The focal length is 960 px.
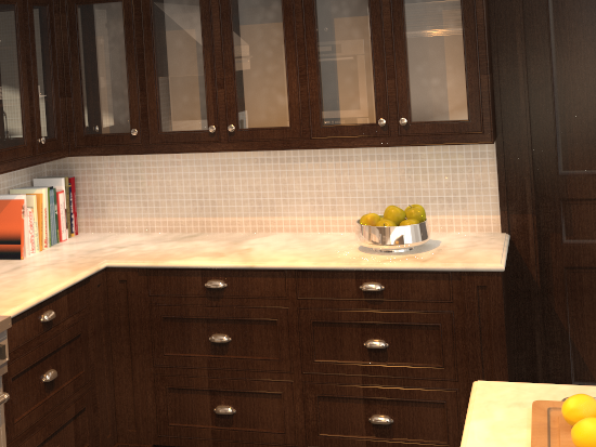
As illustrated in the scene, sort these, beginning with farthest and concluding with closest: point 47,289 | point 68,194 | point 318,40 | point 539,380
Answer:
point 68,194 > point 539,380 > point 318,40 > point 47,289

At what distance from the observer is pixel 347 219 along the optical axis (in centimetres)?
460

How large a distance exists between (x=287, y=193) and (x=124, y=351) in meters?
1.06

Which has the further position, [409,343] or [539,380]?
[539,380]

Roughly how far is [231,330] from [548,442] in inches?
85.9

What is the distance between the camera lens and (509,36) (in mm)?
4258

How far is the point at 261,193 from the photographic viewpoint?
4678 mm

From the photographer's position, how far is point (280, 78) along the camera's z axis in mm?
4244

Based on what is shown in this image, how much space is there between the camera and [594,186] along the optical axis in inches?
172

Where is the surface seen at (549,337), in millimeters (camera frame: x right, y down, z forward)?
(1123, 493, 4561)

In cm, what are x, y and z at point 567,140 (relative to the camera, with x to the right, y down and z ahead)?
(120, -38, 439)

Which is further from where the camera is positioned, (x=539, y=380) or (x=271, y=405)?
(x=539, y=380)

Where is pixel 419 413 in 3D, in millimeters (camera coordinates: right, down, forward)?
(479, 746, 4065)

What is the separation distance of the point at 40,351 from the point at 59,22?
1610 millimetres

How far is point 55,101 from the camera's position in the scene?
14.5 feet

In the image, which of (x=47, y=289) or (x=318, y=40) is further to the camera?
(x=318, y=40)

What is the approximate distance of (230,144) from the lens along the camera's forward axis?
4.35 meters

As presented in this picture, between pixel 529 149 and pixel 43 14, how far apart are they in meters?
2.29

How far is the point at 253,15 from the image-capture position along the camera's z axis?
166 inches

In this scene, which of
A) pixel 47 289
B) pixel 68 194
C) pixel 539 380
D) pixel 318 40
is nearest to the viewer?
pixel 47 289

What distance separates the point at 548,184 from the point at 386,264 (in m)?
0.96

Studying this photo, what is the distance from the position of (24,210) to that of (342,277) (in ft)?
4.96

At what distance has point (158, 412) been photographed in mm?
4346
